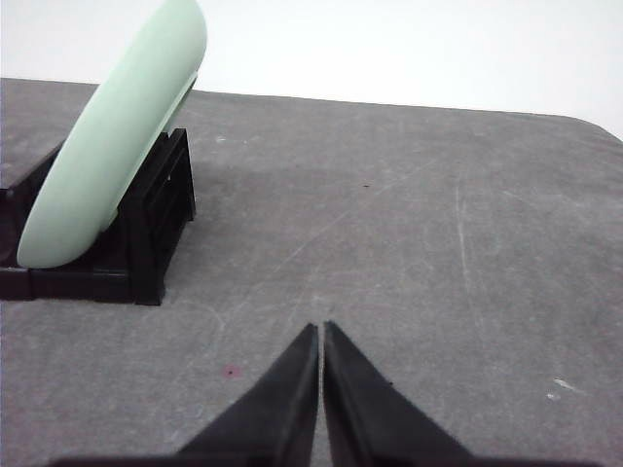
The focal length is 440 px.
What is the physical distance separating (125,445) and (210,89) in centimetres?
58.2

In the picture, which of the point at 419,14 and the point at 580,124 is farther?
the point at 580,124

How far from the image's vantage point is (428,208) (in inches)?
16.70

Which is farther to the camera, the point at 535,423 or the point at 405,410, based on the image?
the point at 535,423

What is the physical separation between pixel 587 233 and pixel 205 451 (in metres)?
0.431

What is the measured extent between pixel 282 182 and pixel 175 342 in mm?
226

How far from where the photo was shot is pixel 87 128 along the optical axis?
0.198 m

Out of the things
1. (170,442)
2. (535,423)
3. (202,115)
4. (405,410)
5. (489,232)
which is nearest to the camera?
(405,410)

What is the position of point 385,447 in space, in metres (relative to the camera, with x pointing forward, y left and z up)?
(0.067, -0.010, -0.033)

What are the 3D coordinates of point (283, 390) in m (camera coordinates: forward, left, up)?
(0.085, 0.007, -0.031)

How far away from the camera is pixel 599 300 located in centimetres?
32.7

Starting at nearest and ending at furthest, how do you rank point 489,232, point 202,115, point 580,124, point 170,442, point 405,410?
point 405,410, point 170,442, point 489,232, point 202,115, point 580,124

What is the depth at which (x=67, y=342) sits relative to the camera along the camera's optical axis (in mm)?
261

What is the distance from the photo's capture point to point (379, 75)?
0.668 m

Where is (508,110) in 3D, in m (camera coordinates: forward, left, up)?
(0.690, -0.294, 0.190)

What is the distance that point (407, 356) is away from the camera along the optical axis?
0.269m

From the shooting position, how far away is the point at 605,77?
0.656m

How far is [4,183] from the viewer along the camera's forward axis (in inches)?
16.18

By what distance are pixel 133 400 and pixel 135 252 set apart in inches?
3.37

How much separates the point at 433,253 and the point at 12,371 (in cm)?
29.5

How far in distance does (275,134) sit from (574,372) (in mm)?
413

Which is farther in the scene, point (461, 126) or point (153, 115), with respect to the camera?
point (461, 126)

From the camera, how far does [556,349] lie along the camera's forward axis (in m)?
0.283
